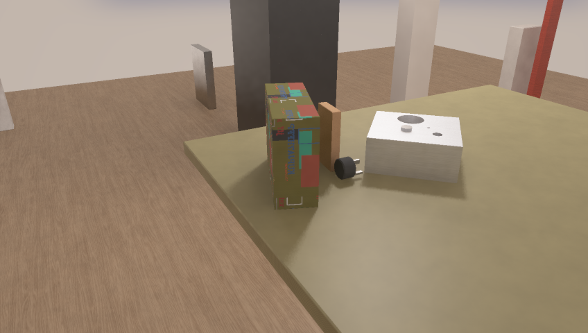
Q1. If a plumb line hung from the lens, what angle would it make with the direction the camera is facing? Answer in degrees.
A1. 65°

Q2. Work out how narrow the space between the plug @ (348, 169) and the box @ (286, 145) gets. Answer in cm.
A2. 4.7 cm

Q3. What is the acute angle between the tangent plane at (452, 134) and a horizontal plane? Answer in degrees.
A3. 0°

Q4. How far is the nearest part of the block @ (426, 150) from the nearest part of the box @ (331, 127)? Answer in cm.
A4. 4.7 cm

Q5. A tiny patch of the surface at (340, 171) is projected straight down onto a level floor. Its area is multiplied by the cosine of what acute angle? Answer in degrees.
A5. 89°

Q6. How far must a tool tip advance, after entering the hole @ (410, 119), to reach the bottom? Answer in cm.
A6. 1.6 cm

